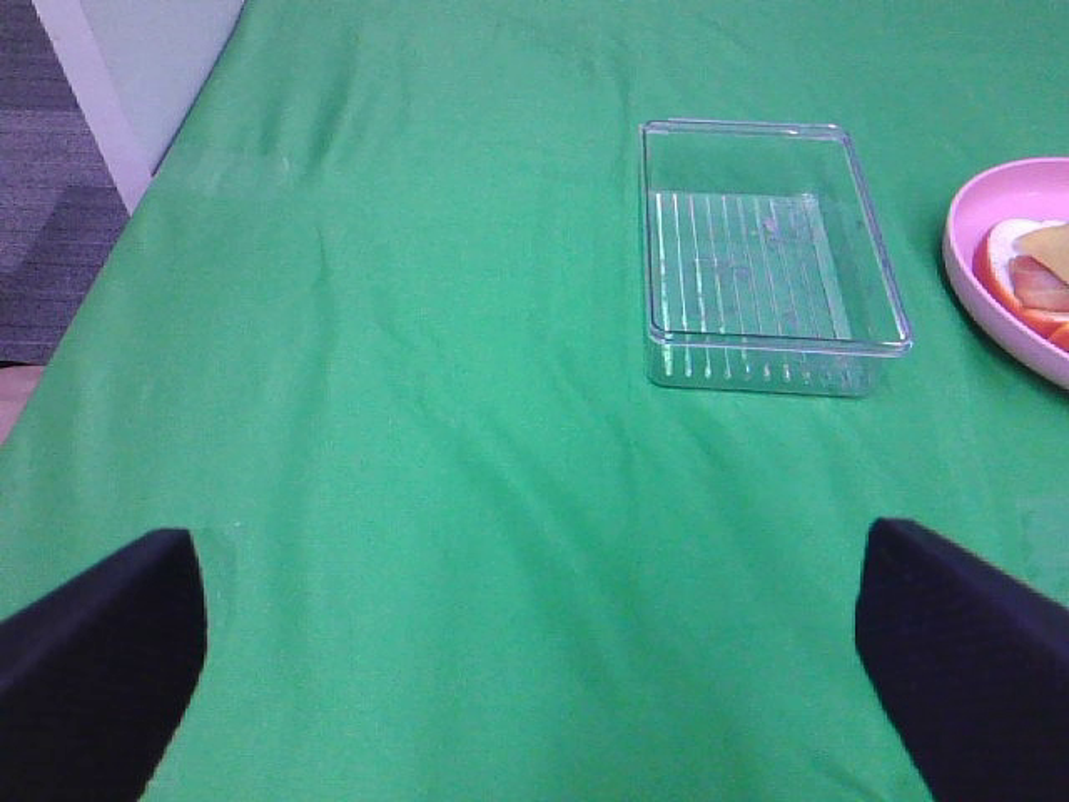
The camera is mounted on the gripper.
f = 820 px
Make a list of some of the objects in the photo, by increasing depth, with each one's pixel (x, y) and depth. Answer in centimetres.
1. toy food: [1021, 263], 49.0 cm
2. pink bowl: [1038, 187], 55.2 cm

